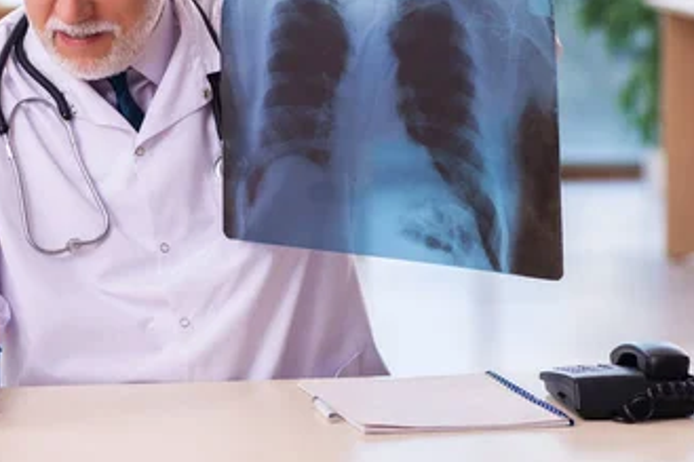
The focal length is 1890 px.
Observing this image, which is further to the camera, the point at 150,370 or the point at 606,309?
the point at 606,309

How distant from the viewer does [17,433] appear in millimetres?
1888

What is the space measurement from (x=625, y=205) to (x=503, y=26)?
5.04 m

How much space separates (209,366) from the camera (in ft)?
7.37

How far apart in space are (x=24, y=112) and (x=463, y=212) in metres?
0.54

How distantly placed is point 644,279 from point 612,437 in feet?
12.6

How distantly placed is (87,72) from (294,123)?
0.82 ft

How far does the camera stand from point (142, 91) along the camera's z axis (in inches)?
91.4

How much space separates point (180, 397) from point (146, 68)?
1.57 feet

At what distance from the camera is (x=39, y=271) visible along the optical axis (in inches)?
87.2

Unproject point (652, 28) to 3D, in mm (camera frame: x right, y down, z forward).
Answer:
(1162, -770, 7212)

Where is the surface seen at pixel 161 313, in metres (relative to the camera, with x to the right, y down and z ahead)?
(-0.22, 0.10, 2.24)

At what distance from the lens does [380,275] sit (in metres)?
5.75

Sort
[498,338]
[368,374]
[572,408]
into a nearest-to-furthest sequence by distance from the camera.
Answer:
[572,408] → [368,374] → [498,338]

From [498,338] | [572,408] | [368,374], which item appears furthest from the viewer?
[498,338]

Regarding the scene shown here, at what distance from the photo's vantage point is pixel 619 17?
7.15m

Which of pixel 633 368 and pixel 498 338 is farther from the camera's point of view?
pixel 498 338

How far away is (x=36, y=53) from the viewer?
226 cm

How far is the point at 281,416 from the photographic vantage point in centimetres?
195

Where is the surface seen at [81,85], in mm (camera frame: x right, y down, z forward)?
(-317, -173, 2244)

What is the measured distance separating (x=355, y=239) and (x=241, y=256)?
156 millimetres

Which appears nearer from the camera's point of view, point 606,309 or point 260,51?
point 260,51

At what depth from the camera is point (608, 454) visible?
1839mm
